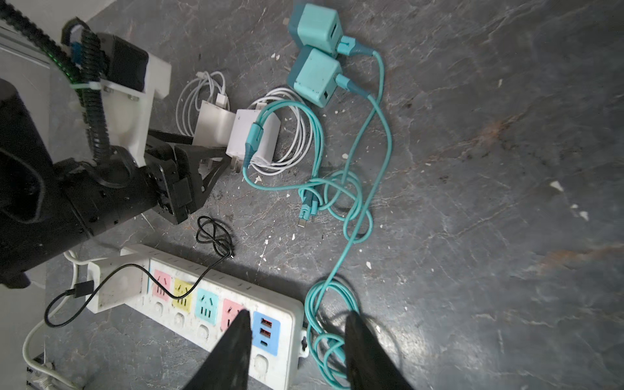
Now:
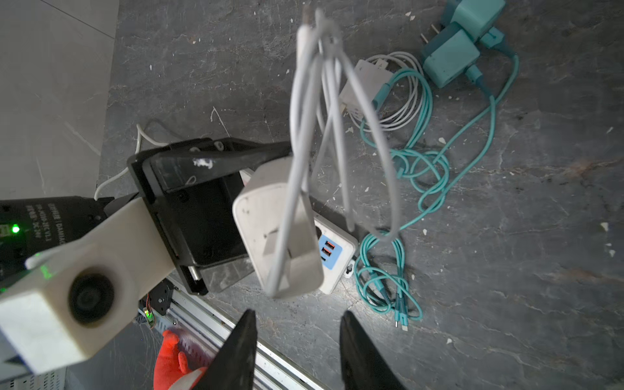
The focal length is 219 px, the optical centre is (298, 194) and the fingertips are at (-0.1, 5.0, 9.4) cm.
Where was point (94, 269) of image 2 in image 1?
out of view
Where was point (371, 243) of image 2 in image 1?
[315, 301]
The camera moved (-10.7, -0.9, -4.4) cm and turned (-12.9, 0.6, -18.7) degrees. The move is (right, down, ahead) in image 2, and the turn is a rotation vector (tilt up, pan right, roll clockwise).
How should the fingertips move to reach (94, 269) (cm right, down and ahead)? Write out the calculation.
In image 1: out of view, so can't triangulate
Estimated depth ≈ 9.0 cm
Right of the camera ≈ -8.4 cm
Down from the camera ≈ 2.9 cm
Offset = (right, down, depth) - fingertips = (-8.4, 2.9, 9.0) - (-0.1, 5.0, 9.4) = (-8.3, -2.1, -0.4) cm
Between the fingers? no
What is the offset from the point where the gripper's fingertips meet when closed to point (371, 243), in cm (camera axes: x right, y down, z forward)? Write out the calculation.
In image 1: (315, 301)
Lens distortion: small
With the camera's turn undone = (315, 301) rotated by (12.9, -0.6, 18.7) degrees = (287, 245)
Disparity in x = 287 - 371 = -84 px
Pixels from centre = 287 - 298 = -11 px
Depth = (focal length · move right - pixels from centre · move ahead) / disparity = (219 · (-10.7) - (-11) · (-4.4)) / (-84) = (-2343.3 - 48.4) / (-84) = -2391.7 / (-84) = 28.5 cm
Right of the camera ≈ 9.5 cm
Down from the camera ≈ 6.0 cm
Offset = (right, down, depth) - fingertips = (9.5, 6.0, 28.5) - (-0.1, 5.0, 9.4) = (9.6, 1.0, 19.1) cm
Between the fingers? no
